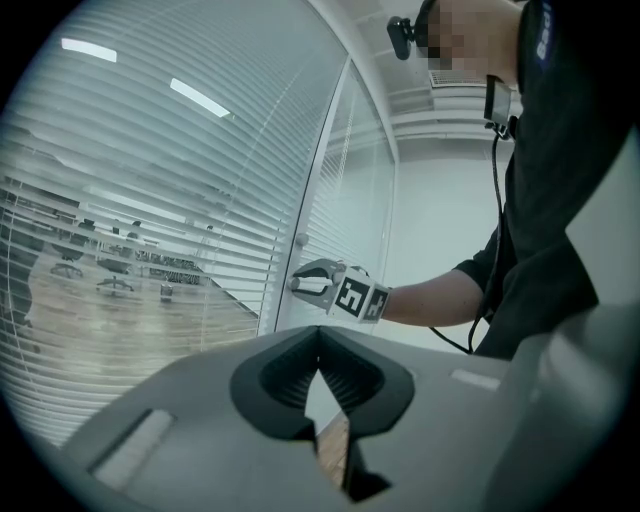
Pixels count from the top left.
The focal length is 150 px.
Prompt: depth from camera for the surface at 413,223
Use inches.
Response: 42.8 inches

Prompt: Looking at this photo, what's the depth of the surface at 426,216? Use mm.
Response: 1049 millimeters

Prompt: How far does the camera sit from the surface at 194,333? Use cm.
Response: 21.0 centimeters

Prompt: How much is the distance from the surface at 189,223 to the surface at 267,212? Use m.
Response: 0.153 meters

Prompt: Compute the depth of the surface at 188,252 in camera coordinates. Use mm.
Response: 198 millimeters

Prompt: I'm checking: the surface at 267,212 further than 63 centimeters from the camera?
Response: Nope

